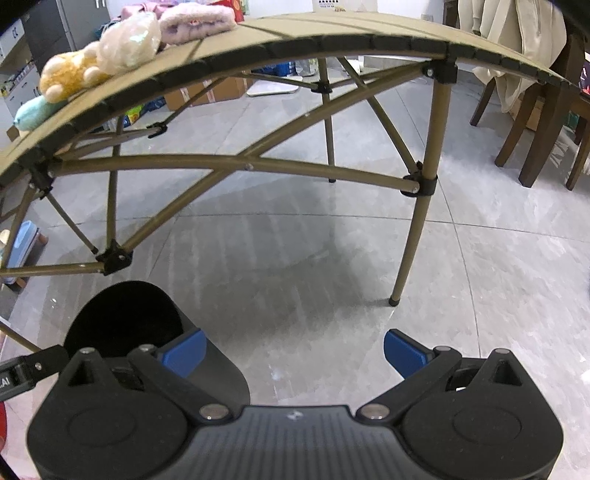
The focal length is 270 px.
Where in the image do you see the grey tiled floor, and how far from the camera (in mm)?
(313,258), 636 mm

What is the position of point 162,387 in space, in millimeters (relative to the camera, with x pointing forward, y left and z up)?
(63, 37, -33)

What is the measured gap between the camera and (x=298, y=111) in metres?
1.120

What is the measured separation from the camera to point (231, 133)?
3.488 feet

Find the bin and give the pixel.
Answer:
(122, 314)

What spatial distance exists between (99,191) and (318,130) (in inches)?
39.86

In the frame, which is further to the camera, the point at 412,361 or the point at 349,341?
the point at 349,341

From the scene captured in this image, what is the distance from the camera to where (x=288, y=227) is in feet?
2.300

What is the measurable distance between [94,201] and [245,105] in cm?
89.6

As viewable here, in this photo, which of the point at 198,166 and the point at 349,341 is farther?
the point at 349,341

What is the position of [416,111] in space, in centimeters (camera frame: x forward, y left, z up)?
(105.5, -56.5, 73.0)

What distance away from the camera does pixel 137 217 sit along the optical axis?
2.690 feet

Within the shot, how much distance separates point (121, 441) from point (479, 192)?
3.138 feet

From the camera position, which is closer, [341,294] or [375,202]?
[341,294]

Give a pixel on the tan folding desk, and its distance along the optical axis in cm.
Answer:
[332,40], 11.5 cm

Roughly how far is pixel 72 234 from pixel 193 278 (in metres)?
0.718

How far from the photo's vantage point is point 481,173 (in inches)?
30.14

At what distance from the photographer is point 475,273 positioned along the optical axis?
560 millimetres

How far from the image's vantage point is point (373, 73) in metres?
0.336

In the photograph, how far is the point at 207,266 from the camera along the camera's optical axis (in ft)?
2.166
